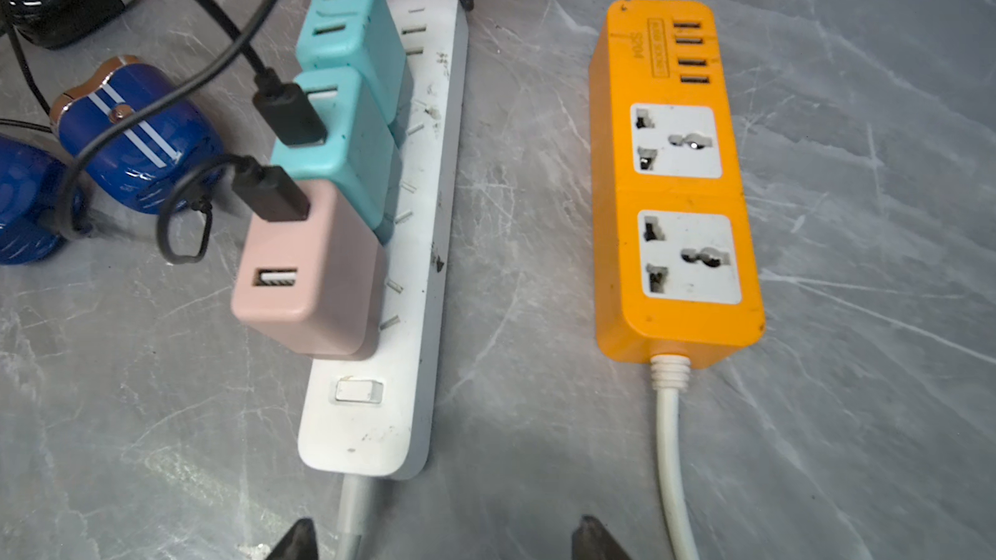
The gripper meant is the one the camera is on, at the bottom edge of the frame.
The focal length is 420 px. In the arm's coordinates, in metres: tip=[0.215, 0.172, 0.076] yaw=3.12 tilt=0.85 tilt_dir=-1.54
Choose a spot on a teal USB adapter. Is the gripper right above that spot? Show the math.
Teal USB adapter: at (355, 32)
Going straight down, the gripper lands at: (458, 518)
Error right in the image ≈ -0.033 m
Error up in the image ≈ 0.144 m
Image right, in the arm's axes = (cos(yaw), sin(yaw)) = (cos(3.12), sin(3.12)) = (-1.000, 0.022)
Image up, in the arm's axes = (-sin(yaw), cos(yaw)) = (-0.022, -1.000)
Move = error right × image right + error up × image up = -0.033 × (-1.000, 0.022) + 0.144 × (-0.022, -1.000) = (0.030, -0.145) m
Target = tip + move = (0.215, 0.172) + (0.030, -0.145) = (0.245, 0.027) m
Length of the move = √(0.030² + (-0.145)²) = 0.148 m
Lined up (within 0.02 m)? 0.148 ≥ 0.02, so no
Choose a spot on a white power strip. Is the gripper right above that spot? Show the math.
White power strip: at (429, 148)
Going straight down, the gripper lands at: (458, 518)
Error right in the image ≈ -0.011 m
Error up in the image ≈ 0.135 m
Image right, in the arm's axes = (cos(yaw), sin(yaw)) = (cos(3.12), sin(3.12)) = (-1.000, 0.022)
Image up, in the arm's axes = (-sin(yaw), cos(yaw)) = (-0.022, -1.000)
Move = error right × image right + error up × image up = -0.011 × (-1.000, 0.022) + 0.135 × (-0.022, -1.000) = (0.008, -0.135) m
Target = tip + move = (0.215, 0.172) + (0.008, -0.135) = (0.223, 0.037) m
Length of the move = √(0.008² + (-0.135)²) = 0.135 m
Lined up (within 0.02 m)? 0.135 ≥ 0.02, so no
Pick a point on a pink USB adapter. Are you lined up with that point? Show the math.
Pink USB adapter: at (308, 273)
Going straight down, the gripper lands at: (458, 518)
Error right in the image ≈ -0.037 m
Error up in the image ≈ 0.059 m
Image right, in the arm's axes = (cos(yaw), sin(yaw)) = (cos(3.12), sin(3.12)) = (-1.000, 0.022)
Image up, in the arm's axes = (-sin(yaw), cos(yaw)) = (-0.022, -1.000)
Move = error right × image right + error up × image up = -0.037 × (-1.000, 0.022) + 0.059 × (-0.022, -1.000) = (0.036, -0.060) m
Target = tip + move = (0.215, 0.172) + (0.036, -0.060) = (0.251, 0.112) m
Length of the move = √(0.036² + (-0.060)²) = 0.070 m
Lined up (within 0.02 m)? 0.070 ≥ 0.02, so no
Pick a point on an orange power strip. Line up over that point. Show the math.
Orange power strip: at (676, 195)
Going straight down, the gripper lands at: (458, 518)
Error right in the image ≈ 0.086 m
Error up in the image ≈ 0.109 m
Image right, in the arm's axes = (cos(yaw), sin(yaw)) = (cos(3.12), sin(3.12)) = (-1.000, 0.022)
Image up, in the arm's axes = (-sin(yaw), cos(yaw)) = (-0.022, -1.000)
Move = error right × image right + error up × image up = 0.086 × (-1.000, 0.022) + 0.109 × (-0.022, -1.000) = (-0.088, -0.107) m
Target = tip + move = (0.215, 0.172) + (-0.088, -0.107) = (0.127, 0.065) m
Length of the move = √((-0.088)² + (-0.107)²) = 0.139 m
Lined up to begin with (within 0.02 m)? 0.139 ≥ 0.02, so no
